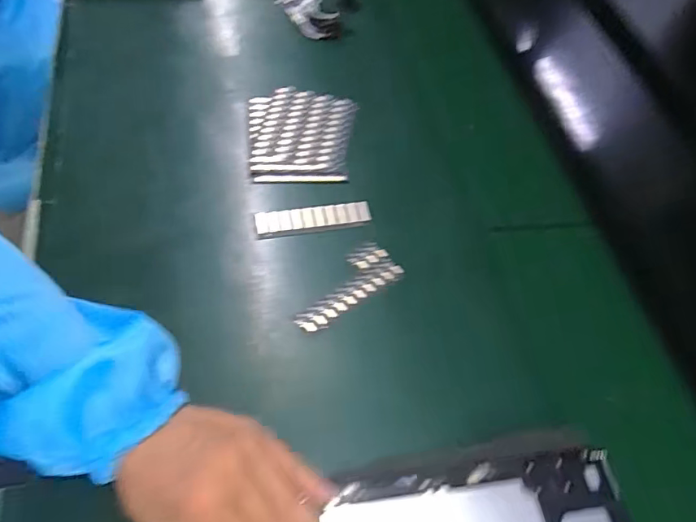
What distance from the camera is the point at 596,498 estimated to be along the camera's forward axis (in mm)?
337

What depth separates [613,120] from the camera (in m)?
1.277

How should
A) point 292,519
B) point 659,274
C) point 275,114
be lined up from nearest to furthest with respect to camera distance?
point 292,519 < point 275,114 < point 659,274

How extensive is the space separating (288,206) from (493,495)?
274mm

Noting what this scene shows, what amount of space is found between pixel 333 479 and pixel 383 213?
0.749ft

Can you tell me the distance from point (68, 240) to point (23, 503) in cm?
19.7

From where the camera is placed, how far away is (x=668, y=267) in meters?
1.309

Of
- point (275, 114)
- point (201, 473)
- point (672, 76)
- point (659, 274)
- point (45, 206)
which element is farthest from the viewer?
point (659, 274)

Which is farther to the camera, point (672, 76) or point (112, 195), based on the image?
point (672, 76)

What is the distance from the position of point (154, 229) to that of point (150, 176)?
0.061 metres

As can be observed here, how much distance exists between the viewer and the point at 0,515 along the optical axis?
290 millimetres

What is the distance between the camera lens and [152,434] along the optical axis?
0.279m

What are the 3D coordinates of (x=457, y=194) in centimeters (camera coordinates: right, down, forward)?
(9.7, -6.0, 45.6)

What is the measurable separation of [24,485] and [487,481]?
292 millimetres

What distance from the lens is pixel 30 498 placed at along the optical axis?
0.296m

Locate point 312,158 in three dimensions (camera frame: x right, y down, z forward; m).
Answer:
(-0.034, -0.097, 0.474)

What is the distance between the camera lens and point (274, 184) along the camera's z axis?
1.493 ft

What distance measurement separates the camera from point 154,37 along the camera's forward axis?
56.0 centimetres

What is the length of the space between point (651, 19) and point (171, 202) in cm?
115.5

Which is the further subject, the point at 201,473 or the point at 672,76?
the point at 672,76

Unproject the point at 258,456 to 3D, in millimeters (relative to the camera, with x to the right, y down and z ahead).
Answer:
(-51, 109, 279)

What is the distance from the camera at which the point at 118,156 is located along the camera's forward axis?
1.493 feet
